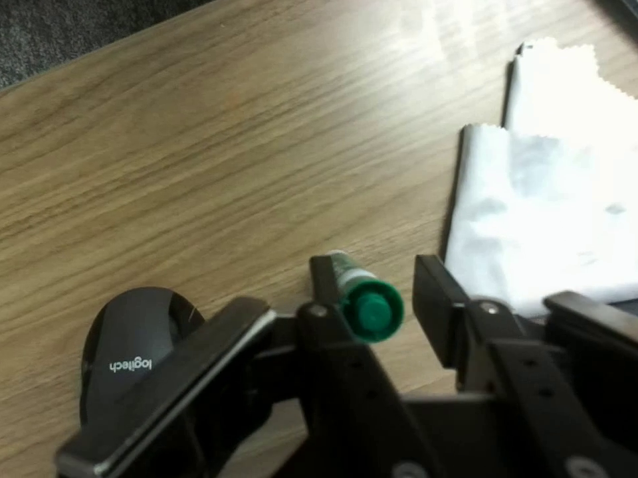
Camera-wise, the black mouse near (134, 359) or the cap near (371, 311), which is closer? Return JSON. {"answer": "cap"}
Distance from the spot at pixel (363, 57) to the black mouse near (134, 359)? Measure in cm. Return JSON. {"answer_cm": 18.7}
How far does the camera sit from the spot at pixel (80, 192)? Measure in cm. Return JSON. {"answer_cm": 25.0}
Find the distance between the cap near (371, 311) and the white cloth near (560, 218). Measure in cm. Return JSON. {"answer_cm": 15.9}
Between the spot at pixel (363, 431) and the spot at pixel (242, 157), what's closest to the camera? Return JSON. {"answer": "spot at pixel (363, 431)"}
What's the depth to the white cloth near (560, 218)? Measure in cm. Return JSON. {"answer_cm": 25.2}
